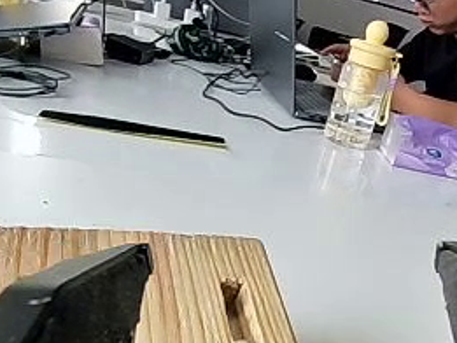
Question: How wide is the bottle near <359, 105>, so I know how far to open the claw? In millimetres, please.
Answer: ~82 mm

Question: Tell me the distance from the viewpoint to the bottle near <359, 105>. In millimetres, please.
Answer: ~795 mm

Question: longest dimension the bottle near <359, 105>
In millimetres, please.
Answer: ~182 mm

